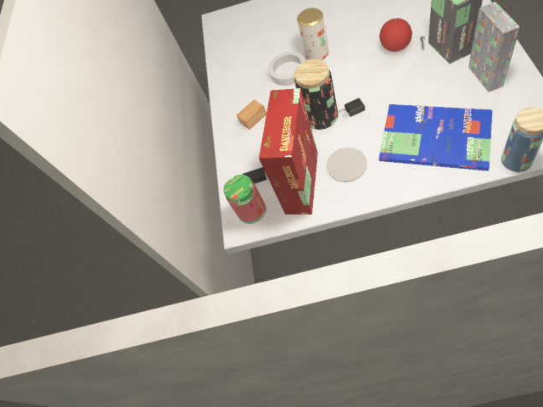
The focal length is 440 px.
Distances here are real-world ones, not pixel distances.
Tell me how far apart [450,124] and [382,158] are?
173mm

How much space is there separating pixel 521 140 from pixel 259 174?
0.54 meters

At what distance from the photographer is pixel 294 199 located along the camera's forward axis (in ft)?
2.92

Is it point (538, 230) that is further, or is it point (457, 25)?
point (457, 25)

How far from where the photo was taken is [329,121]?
1023 millimetres

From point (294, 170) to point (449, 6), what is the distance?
53.3cm

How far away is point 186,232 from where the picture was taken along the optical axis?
1091 millimetres

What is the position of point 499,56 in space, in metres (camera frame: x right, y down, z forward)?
(0.481, -0.311, 0.891)

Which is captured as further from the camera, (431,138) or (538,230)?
(431,138)

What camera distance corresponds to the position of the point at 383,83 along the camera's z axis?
1.07m

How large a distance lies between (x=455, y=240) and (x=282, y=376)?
0.794 feet

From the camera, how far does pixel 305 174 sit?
86.8 centimetres

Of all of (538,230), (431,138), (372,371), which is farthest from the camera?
(431,138)

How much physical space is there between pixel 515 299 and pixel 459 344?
0.441 feet

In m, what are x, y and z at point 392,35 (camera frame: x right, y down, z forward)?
(0.298, -0.415, 1.058)

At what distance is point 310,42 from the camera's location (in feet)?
3.64

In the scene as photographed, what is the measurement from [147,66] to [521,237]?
41.84 inches

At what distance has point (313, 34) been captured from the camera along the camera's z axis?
1.08 m

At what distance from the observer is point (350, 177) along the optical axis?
3.136ft

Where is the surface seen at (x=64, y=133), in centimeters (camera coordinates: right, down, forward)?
(-31.3, -10.6, 68.7)

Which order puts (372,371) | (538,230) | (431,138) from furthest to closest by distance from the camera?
(431,138)
(372,371)
(538,230)

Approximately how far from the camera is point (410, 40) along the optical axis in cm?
107.4
